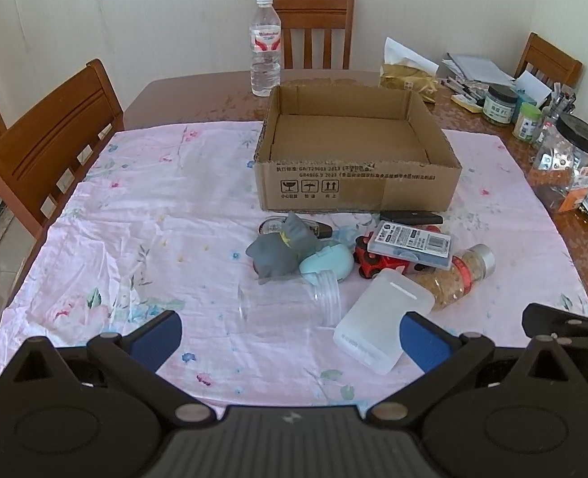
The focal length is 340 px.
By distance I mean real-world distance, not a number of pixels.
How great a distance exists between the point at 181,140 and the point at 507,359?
0.572 meters

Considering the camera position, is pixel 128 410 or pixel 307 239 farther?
pixel 307 239

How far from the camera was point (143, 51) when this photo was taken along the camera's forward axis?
125.6 cm

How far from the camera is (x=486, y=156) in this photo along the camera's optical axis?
522mm

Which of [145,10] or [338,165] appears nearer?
[338,165]

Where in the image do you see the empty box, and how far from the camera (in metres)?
(354,185), 0.390 metres

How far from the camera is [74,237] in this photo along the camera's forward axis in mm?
395

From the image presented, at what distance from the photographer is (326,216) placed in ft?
1.385

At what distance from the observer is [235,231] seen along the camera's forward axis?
40.5 cm

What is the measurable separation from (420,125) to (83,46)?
1.574 m

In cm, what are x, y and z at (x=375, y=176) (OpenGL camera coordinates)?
(9.5, 7.3, -37.9)

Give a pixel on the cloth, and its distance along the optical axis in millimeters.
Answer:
(125, 221), 415 millimeters

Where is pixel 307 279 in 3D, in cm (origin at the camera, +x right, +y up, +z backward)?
(1.3, -4.0, -33.2)

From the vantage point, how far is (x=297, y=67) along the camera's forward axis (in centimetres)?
131.6

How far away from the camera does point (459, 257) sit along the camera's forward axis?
321 millimetres

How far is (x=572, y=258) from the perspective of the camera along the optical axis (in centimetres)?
36.6

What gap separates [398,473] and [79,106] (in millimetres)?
777

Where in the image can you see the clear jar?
(291, 301)

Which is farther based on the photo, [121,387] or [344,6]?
[344,6]

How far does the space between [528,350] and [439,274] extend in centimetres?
24.7
